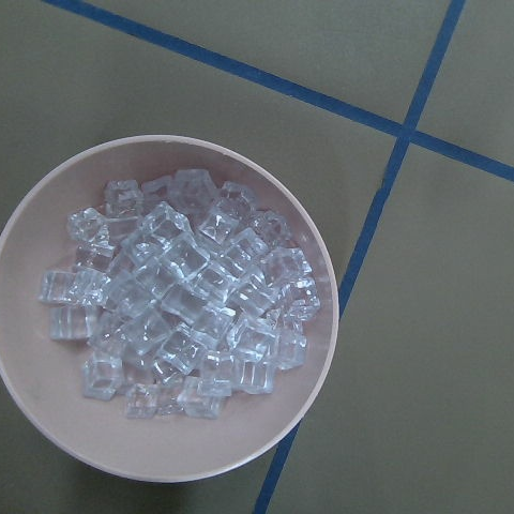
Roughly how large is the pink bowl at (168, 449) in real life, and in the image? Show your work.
Actual size ≈ 20.2 cm
Opposite edges: (37, 183), (286, 433)
Size in pixels = √((286 − 37)² + (433 − 183)²) = 353 px
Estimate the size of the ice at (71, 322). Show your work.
Actual size ≈ 2.9 cm
Opposite edges: (50, 322), (96, 322)
Size in pixels = 96 − 50 = 46 px
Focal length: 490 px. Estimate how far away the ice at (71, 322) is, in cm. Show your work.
Distance = focal length × actual size / size in pixels = 490 × 2.9 / 46 = 30.9 cm
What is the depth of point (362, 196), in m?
0.375
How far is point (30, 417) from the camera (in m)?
0.286
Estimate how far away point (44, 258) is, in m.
0.319
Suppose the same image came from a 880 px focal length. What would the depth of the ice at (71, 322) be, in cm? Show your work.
Distance = focal length × actual size / size in pixels = 880 × 2.9 / 46 = 55.5 cm
